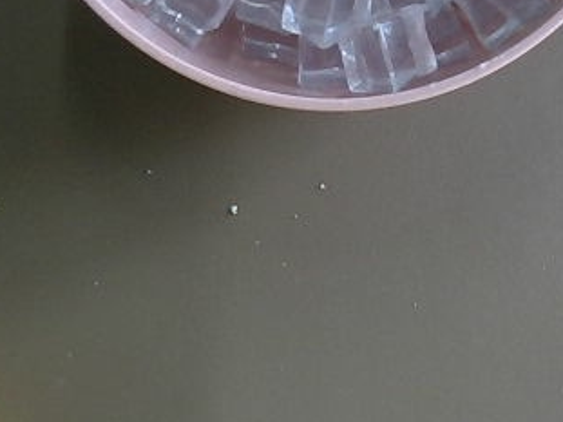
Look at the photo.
Query: Under 60 centimeters from the camera, the spot at pixel column 37, row 281? (Y/N)
Result: Y
Query: The spot at pixel column 133, row 230 nearer to the lens than the spot at pixel column 382, row 37? (Y/N)
Result: N
Query: The spot at pixel column 283, row 319: more than 70 centimeters from the lens or not? (Y/N)
Result: N
Query: How far is the spot at pixel column 283, row 319 to the spot at pixel column 362, row 303, in centimetres? A rough figure will do. Use a full sentence.
Result: Between the spot at pixel column 283, row 319 and the spot at pixel column 362, row 303, the distance is 3 centimeters.
Query: camera to the spot at pixel column 464, row 183 distance pls
Measure in centimetres. A rough figure will do. Use a full sentence.
Result: Looking through the camera, the spot at pixel column 464, row 183 is about 34 centimeters away.
Query: From where this photo was taken, how far away is the spot at pixel column 400, row 390, in centimetres? A rough figure will do. Use a full sentence.
Result: From where the picture was taken, the spot at pixel column 400, row 390 is about 34 centimeters away.
